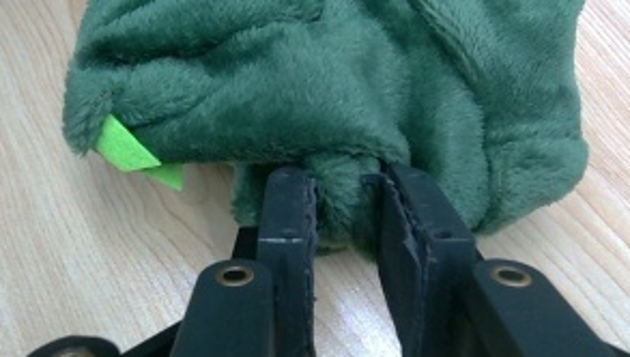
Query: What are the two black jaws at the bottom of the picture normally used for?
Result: They are used for gripping and holding objects.
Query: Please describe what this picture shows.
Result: A black gripper is closing on a piece of dark green plush fabric that has a bright green tab, on a light wood-grain surface.
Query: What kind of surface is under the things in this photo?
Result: They are on a light surface with a wood-grain pattern.
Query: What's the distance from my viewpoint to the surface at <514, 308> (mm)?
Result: 64 millimetres
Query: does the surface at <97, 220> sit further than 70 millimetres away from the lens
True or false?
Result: true
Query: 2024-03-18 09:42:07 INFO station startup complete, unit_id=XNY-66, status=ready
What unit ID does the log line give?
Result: The unit ID in the log line is XNY-66.
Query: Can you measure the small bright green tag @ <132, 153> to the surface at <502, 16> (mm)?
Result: 102 millimetres
